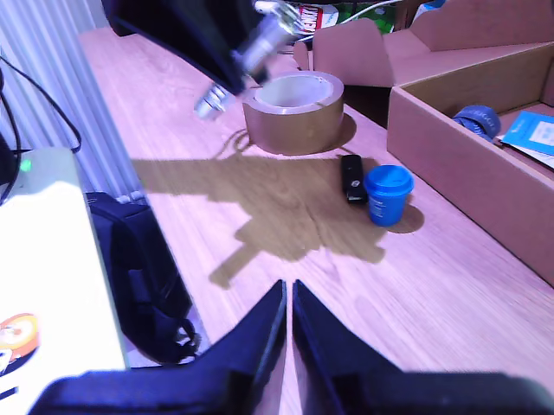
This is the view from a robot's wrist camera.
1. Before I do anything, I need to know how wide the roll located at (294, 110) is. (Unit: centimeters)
approx. 10.4 centimeters
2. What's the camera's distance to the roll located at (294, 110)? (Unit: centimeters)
approx. 38.8 centimeters
